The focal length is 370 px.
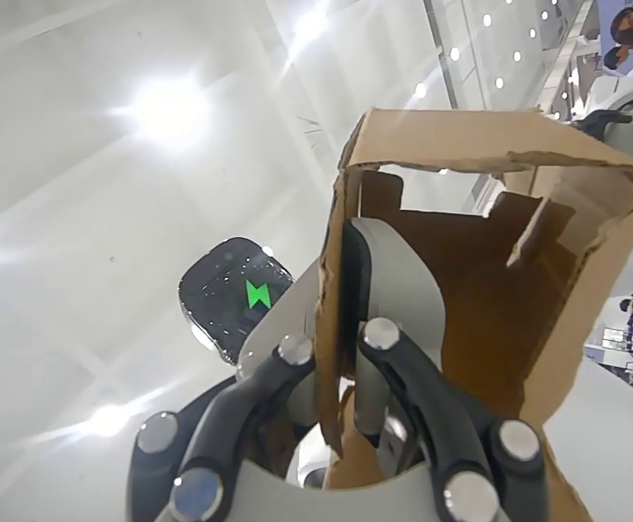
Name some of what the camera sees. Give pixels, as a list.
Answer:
- carton (482, 288)

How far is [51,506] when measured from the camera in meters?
4.175

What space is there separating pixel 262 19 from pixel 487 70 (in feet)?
13.133

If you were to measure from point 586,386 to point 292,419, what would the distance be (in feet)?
1.326

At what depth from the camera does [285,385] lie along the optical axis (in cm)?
8.4

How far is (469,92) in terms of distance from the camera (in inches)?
236.49

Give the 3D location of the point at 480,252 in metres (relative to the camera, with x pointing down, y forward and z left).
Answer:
(-0.004, 0.172, -0.079)

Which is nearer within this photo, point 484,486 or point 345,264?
point 484,486

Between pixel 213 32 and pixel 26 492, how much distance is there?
5.539 metres

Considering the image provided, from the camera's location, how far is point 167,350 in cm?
431.1

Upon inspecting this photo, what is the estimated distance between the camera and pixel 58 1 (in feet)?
10.926

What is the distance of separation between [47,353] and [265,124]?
11.449 ft

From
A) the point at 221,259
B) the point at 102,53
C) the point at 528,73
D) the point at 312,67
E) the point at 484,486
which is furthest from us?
the point at 528,73

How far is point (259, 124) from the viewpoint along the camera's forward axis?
440.9 centimetres

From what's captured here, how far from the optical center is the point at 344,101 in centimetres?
497.1

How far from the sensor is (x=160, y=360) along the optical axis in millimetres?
4303

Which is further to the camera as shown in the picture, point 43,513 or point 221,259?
point 43,513

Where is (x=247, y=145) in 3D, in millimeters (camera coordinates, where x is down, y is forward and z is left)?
(-1362, 4395, 771)
